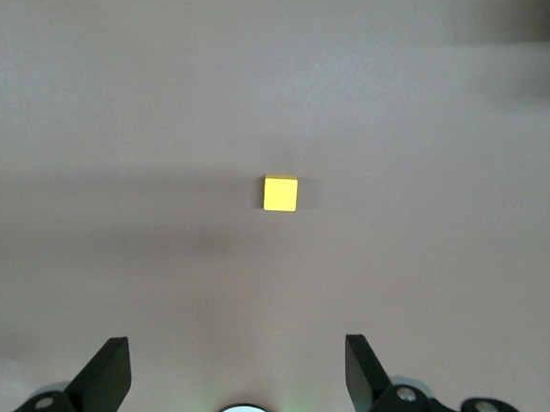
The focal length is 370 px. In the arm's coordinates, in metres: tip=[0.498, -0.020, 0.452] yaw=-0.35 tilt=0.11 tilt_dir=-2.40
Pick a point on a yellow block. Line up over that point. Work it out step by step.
Yellow block: pixel (280, 188)
Going straight down, the gripper lands at: (266, 190)
Error right in the picture ≈ 0.022 m
Error up in the picture ≈ 0.005 m
Picture right, in the arm's axes = (cos(yaw), sin(yaw)) = (cos(-0.35), sin(-0.35)) = (0.939, -0.343)
Picture up, in the arm's axes = (-sin(yaw), cos(yaw)) = (0.343, 0.939)
Move = error right * picture right + error up * picture up = 0.022 * (0.939, -0.343) + 0.005 * (0.343, 0.939) = (0.022, -0.003) m
Target = tip + move = (0.498, -0.020) + (0.022, -0.003) = (0.520, -0.023) m
Length of the move = sqrt(0.022^2 + (-0.003)^2) = 0.022 m
Lined up before the move (within 0.02 m)? 0.022 >= 0.02, so no
